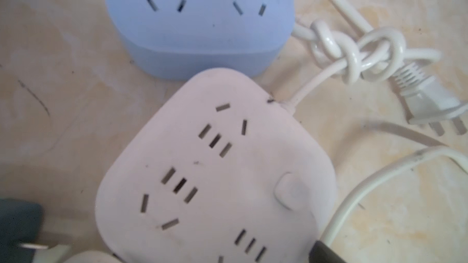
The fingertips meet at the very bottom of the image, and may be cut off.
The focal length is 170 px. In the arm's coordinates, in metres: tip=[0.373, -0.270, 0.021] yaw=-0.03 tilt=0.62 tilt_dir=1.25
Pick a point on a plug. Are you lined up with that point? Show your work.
Plug: at (430, 99)
Where the gripper would land if lowered vertically: (222, 253)
Gap right in the picture ~ 0.151 m
Gap up in the picture ~ 0.091 m
Picture right, in the arm's axes = (cos(yaw), sin(yaw)) = (cos(-0.03), sin(-0.03)) = (1.000, -0.030)
Picture up, in the arm's axes = (-sin(yaw), cos(yaw)) = (0.030, 1.000)
Move = gap right * picture right + gap up * picture up = 0.151 * (1.000, -0.030) + 0.091 * (0.030, 1.000) = (0.154, 0.086) m
Goal = tip + move = (0.373, -0.270) + (0.154, 0.086) = (0.527, -0.184) m
Length of the move = sqrt(0.154**2 + 0.086**2) = 0.176 m
Lined up (within 0.02 m)? 0.176 >= 0.02, so no
